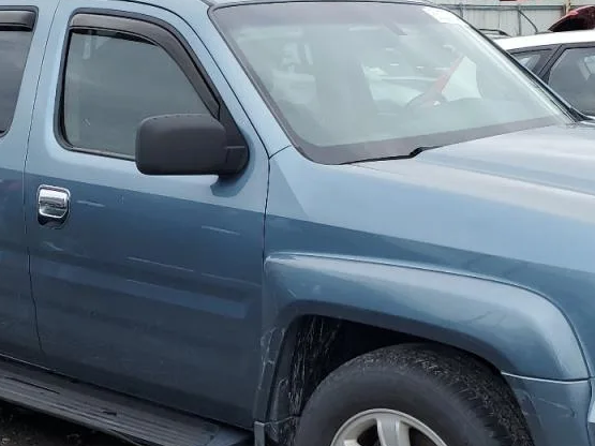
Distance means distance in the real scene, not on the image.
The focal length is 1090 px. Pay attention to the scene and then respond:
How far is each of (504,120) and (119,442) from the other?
2.12 m

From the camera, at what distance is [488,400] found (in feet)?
9.41

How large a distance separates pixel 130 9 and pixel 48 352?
51.0 inches

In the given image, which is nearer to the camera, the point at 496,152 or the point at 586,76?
the point at 496,152

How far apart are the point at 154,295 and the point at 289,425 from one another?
0.63 meters

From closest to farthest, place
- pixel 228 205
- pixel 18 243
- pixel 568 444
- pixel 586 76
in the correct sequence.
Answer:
1. pixel 568 444
2. pixel 228 205
3. pixel 18 243
4. pixel 586 76

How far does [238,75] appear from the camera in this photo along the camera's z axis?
3510 millimetres

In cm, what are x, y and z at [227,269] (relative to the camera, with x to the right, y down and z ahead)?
(-22, 15, 338)

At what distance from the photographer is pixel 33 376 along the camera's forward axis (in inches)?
169

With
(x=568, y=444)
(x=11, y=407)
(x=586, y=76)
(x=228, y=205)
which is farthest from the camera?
(x=586, y=76)

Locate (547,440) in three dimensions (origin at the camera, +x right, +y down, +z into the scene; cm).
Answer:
(63, 55, 272)

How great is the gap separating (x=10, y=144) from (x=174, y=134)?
3.71 ft

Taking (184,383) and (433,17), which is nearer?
(184,383)

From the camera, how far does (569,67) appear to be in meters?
6.74

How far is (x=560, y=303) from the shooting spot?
8.89ft

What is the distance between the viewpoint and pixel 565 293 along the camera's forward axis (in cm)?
270

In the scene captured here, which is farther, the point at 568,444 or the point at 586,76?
the point at 586,76

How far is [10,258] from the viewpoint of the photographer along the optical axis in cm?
407

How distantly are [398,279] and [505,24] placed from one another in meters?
25.5

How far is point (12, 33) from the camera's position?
431 cm

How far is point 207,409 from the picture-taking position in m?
3.61

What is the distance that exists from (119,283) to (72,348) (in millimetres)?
429

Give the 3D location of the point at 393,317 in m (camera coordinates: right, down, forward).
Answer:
(0.26, 0.26, 2.96)
